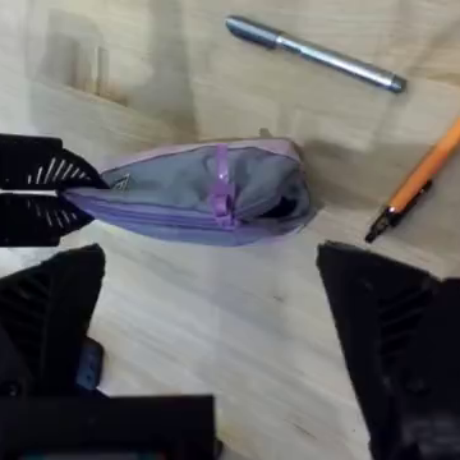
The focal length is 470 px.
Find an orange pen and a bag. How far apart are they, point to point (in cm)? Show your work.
Orange pen: pixel (438, 152), depth ≈ 32.1 cm
Bag: pixel (175, 203), depth ≈ 33.3 cm
Difference in the image plane ≈ 18.5 cm
Depth difference = 33.3 − 32.1 = 1.2 cm
Distance = √(difference in the image plane² + depth difference²) = √(18.5² + 1.2²) = 18.5 cm
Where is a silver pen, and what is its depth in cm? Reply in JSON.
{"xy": [312, 54], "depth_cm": 34.2}
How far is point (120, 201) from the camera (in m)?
0.354
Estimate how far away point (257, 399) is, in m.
0.472
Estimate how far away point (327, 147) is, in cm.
36.4
